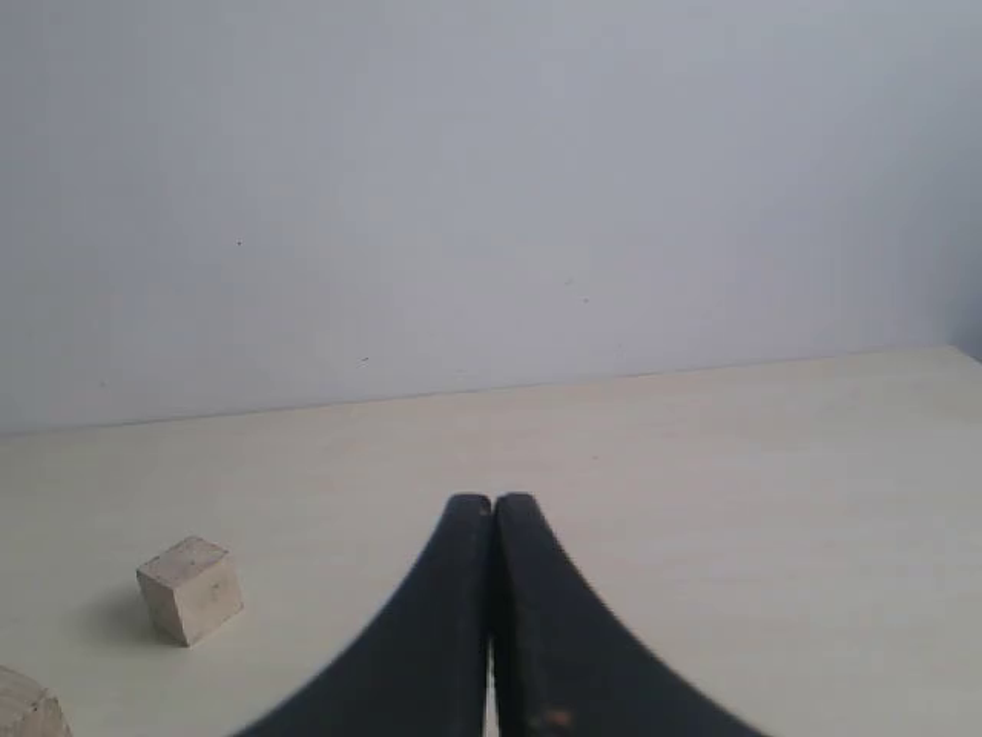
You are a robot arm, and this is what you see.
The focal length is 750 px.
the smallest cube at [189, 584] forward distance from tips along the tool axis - 25 cm
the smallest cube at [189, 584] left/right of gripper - Left
